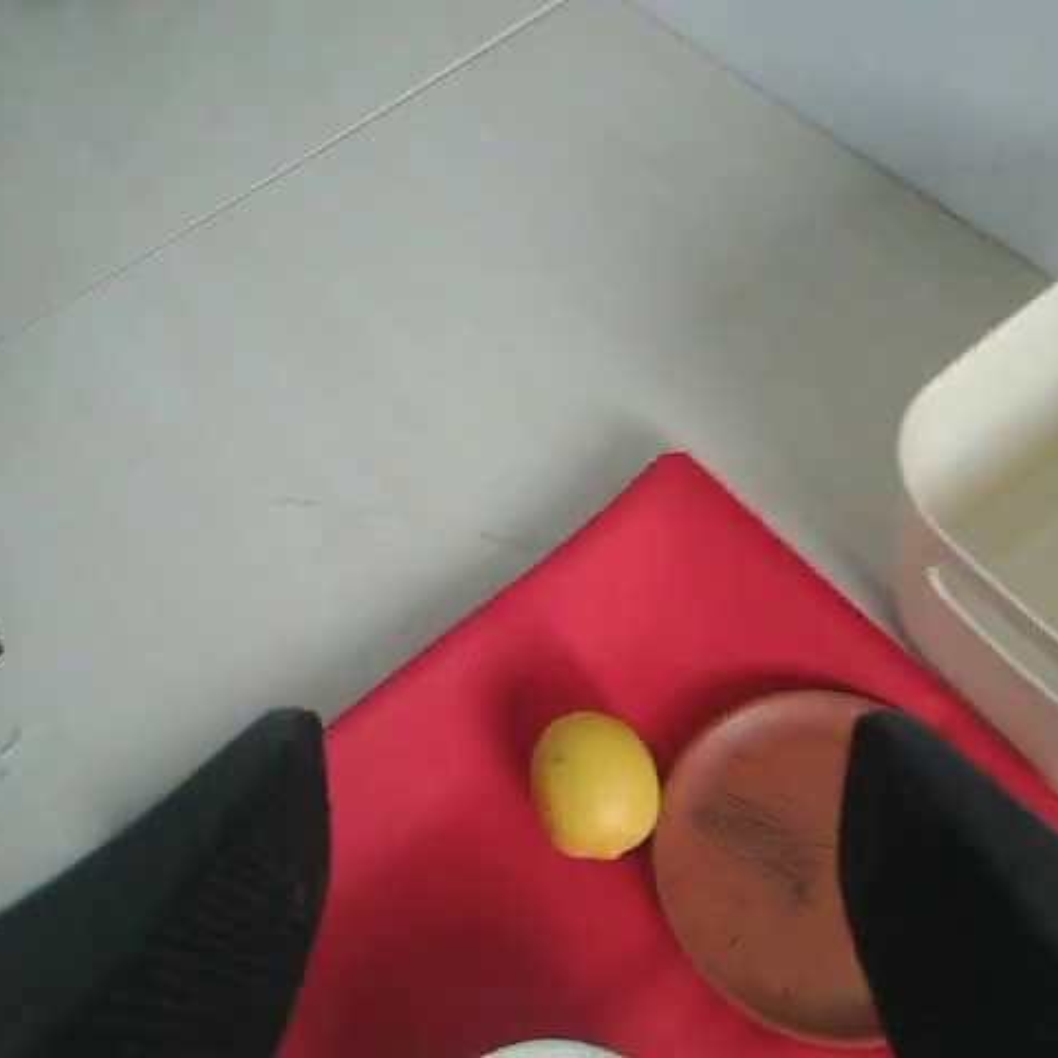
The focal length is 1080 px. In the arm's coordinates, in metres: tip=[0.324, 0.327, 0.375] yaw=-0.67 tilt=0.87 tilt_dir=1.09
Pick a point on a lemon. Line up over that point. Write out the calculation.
Lemon: pixel (591, 781)
Where the gripper would land: (759, 998)
Offset right in the image ~ -0.064 m
Offset up in the image ~ 0.083 m
Image right, in the arm's axes = (cos(yaw), sin(yaw)) = (cos(-0.67), sin(-0.67)) = (0.784, -0.621)
Image up, in the arm's axes = (-sin(yaw), cos(yaw)) = (0.621, 0.784)
Move = offset right * image right + offset up * image up = -0.064 * (0.784, -0.621) + 0.083 * (0.621, 0.784) = (0.001, 0.105) m
Goal = tip + move = (0.324, 0.327) + (0.001, 0.105) = (0.325, 0.432) m
Length of the move = sqrt(0.001**2 + 0.105**2) = 0.105 m
Already lined up (within 0.02 m)? 0.105 >= 0.02, so no
